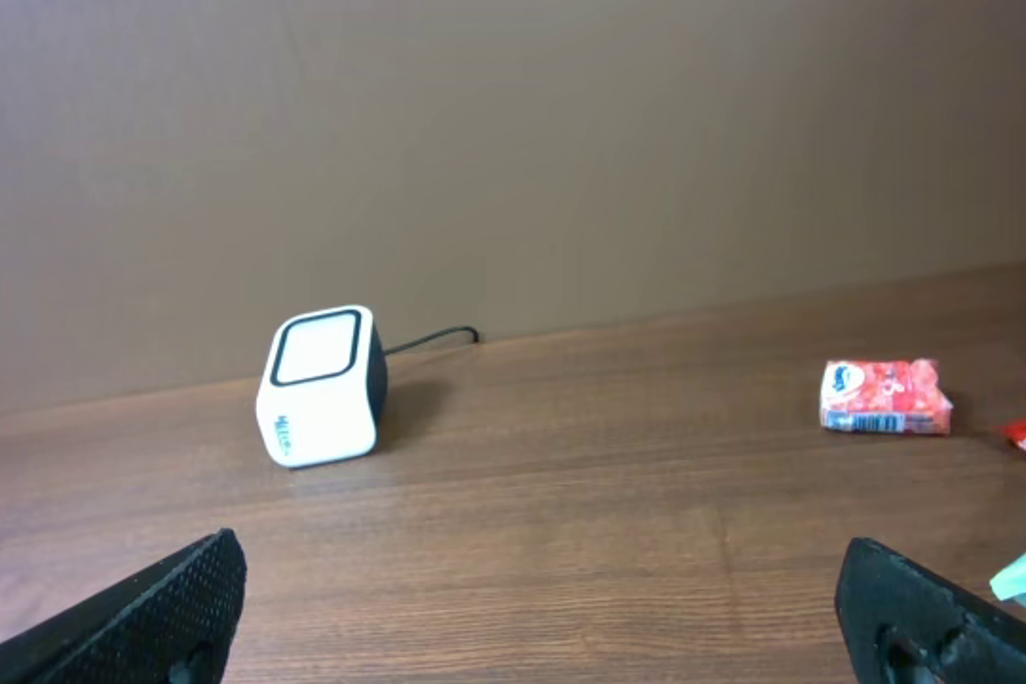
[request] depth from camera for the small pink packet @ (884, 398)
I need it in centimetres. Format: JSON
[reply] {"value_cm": 39.0}
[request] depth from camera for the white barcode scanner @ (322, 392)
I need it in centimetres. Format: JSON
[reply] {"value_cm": 47.2}
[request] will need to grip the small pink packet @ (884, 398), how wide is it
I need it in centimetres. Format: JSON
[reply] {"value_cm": 4.8}
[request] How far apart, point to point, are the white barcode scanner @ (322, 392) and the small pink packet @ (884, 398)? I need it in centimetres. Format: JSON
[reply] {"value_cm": 39.5}
